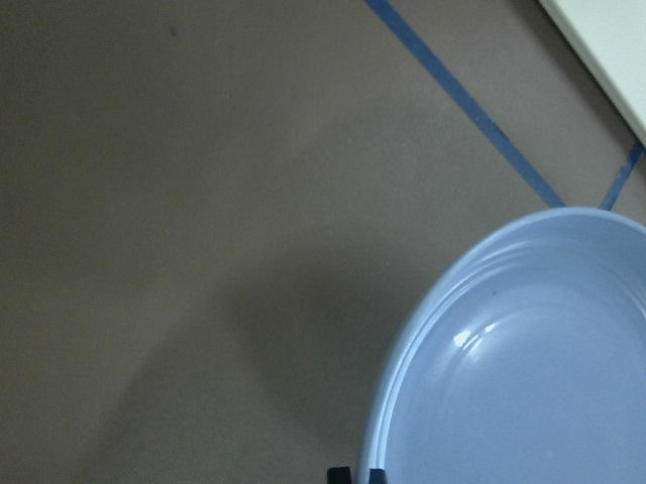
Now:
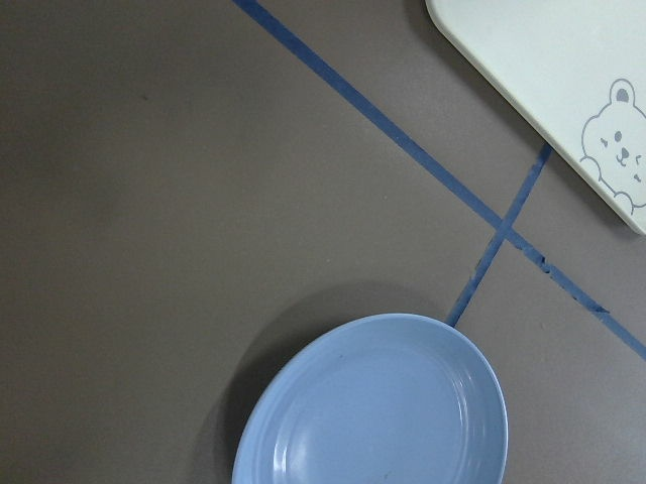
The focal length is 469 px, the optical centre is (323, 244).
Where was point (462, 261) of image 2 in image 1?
hidden
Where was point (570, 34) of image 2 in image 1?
out of view
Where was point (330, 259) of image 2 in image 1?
[391, 265]
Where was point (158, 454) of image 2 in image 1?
out of view
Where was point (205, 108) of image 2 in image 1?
[251, 57]
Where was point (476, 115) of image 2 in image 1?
[565, 101]
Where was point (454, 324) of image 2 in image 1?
hidden
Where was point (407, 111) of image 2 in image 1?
[490, 87]
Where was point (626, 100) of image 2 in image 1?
out of view
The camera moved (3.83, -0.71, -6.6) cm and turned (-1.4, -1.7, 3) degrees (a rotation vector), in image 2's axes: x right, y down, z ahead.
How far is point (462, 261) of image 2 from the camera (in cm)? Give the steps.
Match in image 1: hidden, so can't triangulate
Depth ≈ 35.0 cm
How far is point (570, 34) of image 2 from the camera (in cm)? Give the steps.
Match in image 1: out of view, so can't triangulate
Depth ≈ 37.1 cm
